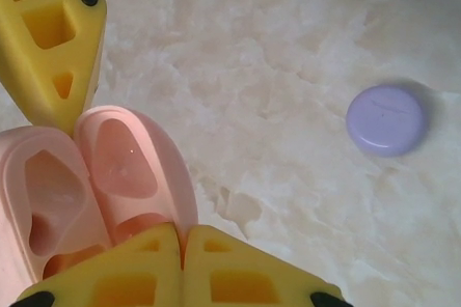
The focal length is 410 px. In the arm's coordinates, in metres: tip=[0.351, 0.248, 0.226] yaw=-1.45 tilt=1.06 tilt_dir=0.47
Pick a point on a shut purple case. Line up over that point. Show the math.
Shut purple case: pixel (385, 118)
Spot straight below the gripper: (359, 290)
Gap right in the image ~ 0.041 m
Gap up in the image ~ 0.100 m
Image right, in the arm's axes = (cos(yaw), sin(yaw)) = (cos(-1.45), sin(-1.45)) = (0.121, -0.993)
Image up, in the arm's axes = (-sin(yaw), cos(yaw)) = (0.993, 0.121)
Move = gap right * image right + gap up * image up = 0.041 * (0.121, -0.993) + 0.100 * (0.993, 0.121) = (0.104, -0.029) m
Goal = tip + move = (0.351, 0.248) + (0.104, -0.029) = (0.455, 0.219) m
Length of the move = sqrt(0.104**2 + (-0.029)**2) = 0.108 m
Lined up to begin with (within 0.02 m)? 0.108 >= 0.02, so no
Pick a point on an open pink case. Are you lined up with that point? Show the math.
Open pink case: pixel (56, 203)
Spot straight below the gripper: (359, 290)
Gap right in the image ~ -0.019 m
Gap up in the image ~ 0.007 m
Image right, in the arm's axes = (cos(yaw), sin(yaw)) = (cos(-1.45), sin(-1.45)) = (0.121, -0.993)
Image up, in the arm's axes = (-sin(yaw), cos(yaw)) = (0.993, 0.121)
Move = gap right * image right + gap up * image up = -0.019 * (0.121, -0.993) + 0.007 * (0.993, 0.121) = (0.005, 0.020) m
Goal = tip + move = (0.351, 0.248) + (0.005, 0.020) = (0.356, 0.268) m
Length of the move = sqrt(0.005**2 + 0.020**2) = 0.021 m
Lined up (within 0.02 m)? 0.021 >= 0.02, so no
